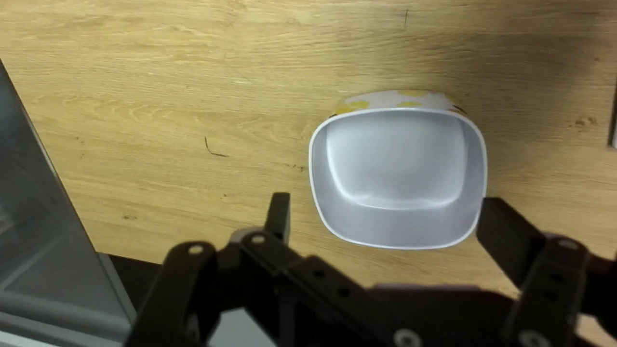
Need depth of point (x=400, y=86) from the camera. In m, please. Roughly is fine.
0.37 metres

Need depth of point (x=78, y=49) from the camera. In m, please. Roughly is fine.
0.43 metres

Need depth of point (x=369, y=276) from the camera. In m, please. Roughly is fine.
0.54 metres

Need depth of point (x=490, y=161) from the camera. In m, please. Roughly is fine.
0.39 metres

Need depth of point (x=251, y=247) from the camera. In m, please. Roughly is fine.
0.11 metres

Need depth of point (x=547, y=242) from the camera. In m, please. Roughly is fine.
0.12 metres

